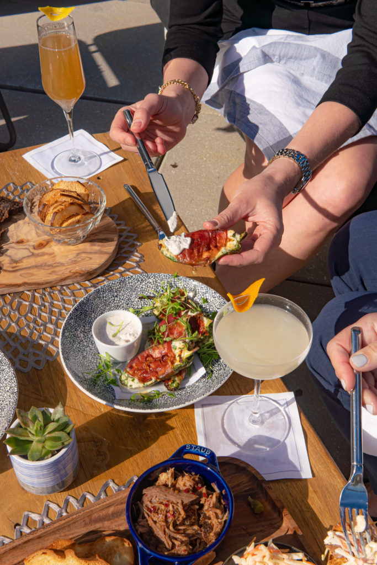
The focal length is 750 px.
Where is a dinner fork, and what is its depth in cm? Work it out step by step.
Pixel: (356, 477)
Opposite edges: (354, 555), (356, 326)
Apparent size = √((356 - 354)² + (555 - 326)²) = 229 px
Real size ≈ 22.7 cm
Depth = focal length · real size / apparent size = 750 · 22.7 / 229 = 74.3 cm
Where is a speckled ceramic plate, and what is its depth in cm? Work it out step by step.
Pixel: (125, 300)
Opposite edges: (63, 329), (231, 369)
Apparent size = √((231 - 63)² + (369 - 329)²) = 173 px
Real size ≈ 20.5 cm
Depth = focal length · real size / apparent size = 750 · 20.5 / 173 = 88.9 cm
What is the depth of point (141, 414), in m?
0.842
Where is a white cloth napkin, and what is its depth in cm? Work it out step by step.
Pixel: (264, 461)
Opposite edges: (195, 415), (308, 460)
Apparent size = √((308 - 195)² + (460 - 415)²) = 122 px
Real size ≈ 13.4 cm
Depth = focal length · real size / apparent size = 750 · 13.4 / 122 = 82.4 cm
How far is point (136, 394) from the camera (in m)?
0.850
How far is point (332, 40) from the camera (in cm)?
122.9
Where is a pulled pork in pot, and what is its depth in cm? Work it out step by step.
Pixel: (180, 514)
Opposite edges: (135, 525), (223, 504)
Apparent size = √((223 - 135)² + (525 - 504)²) = 90 px
Real size ≈ 8.6 cm
Depth = focal length · real size / apparent size = 750 · 8.6 / 90 = 71.7 cm
